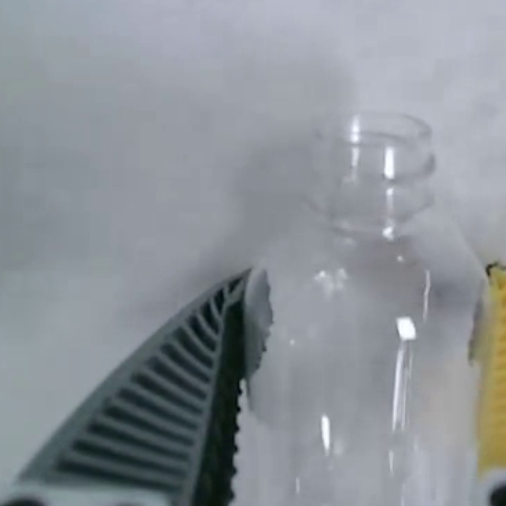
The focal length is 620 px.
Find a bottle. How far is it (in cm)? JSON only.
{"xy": [362, 308], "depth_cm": 11.8}
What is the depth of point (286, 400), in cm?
12.3
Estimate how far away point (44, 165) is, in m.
0.12
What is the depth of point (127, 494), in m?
0.07
